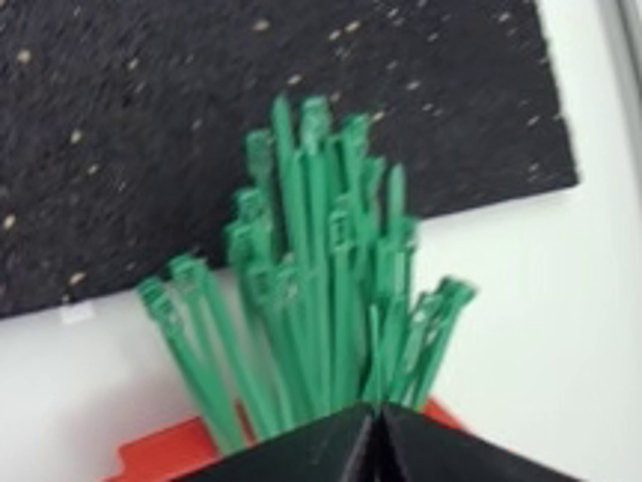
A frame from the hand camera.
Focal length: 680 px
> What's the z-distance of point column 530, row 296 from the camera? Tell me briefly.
Maybe 0.402 meters.
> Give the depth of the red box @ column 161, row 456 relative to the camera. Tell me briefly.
Somewhere near 0.240 meters.
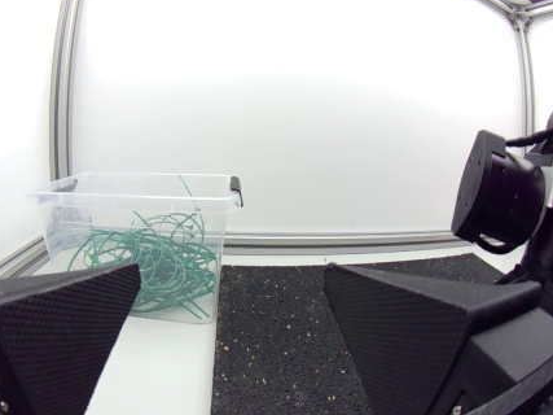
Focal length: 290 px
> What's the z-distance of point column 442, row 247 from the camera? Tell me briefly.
Maybe 0.690 meters.
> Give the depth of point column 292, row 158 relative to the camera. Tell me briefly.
Somewhere near 0.619 meters.
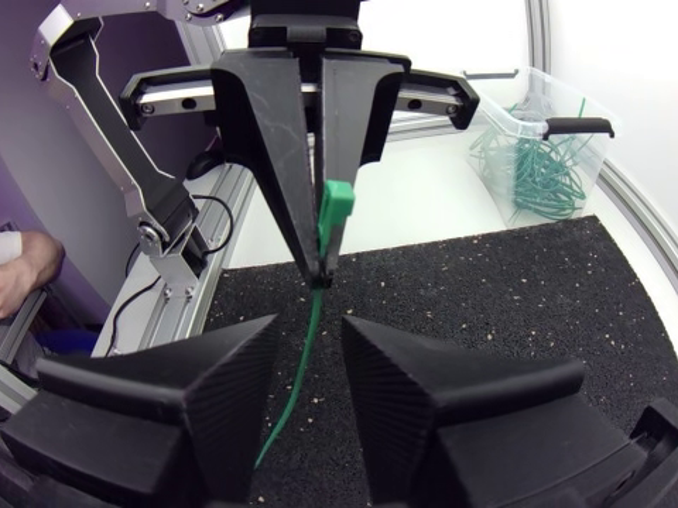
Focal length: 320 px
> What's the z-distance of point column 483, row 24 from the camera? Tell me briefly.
Maybe 0.509 meters.
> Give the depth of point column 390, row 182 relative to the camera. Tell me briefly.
Somewhere near 0.564 meters.
